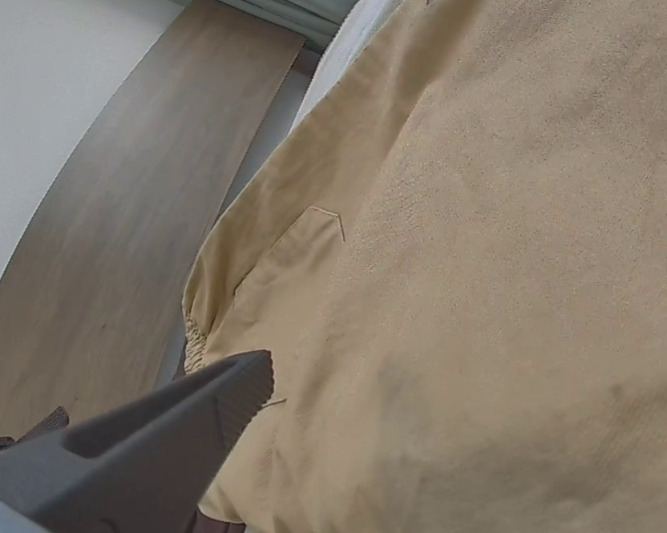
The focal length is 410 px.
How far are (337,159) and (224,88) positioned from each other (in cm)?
102.9

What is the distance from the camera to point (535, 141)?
10.4 cm

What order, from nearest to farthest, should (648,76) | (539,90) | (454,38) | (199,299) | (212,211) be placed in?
(648,76) < (539,90) < (454,38) < (199,299) < (212,211)

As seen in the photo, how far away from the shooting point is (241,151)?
43.40 inches

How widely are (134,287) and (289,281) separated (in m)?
0.768

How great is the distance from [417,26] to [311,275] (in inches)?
6.16

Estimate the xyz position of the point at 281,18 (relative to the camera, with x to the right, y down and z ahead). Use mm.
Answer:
(-201, -752, 1178)

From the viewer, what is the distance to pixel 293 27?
1.200 meters

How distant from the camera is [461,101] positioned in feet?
0.490

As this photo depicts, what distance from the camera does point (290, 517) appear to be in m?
0.160

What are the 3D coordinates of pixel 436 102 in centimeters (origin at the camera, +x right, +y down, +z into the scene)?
(4.3, -7.1, 16.8)

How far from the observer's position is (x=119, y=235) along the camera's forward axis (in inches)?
37.64

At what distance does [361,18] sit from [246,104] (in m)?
0.492

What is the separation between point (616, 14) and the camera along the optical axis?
0.081 meters

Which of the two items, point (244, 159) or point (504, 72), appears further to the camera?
point (244, 159)

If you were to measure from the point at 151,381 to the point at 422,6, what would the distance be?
903 millimetres

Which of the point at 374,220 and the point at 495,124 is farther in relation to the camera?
the point at 374,220

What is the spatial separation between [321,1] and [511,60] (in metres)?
1.204

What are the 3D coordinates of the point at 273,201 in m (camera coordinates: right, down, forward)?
(-0.042, -0.043, 0.295)

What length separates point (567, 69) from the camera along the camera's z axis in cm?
9.7

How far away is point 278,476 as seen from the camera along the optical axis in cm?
17.5

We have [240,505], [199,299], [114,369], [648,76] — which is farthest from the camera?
[114,369]
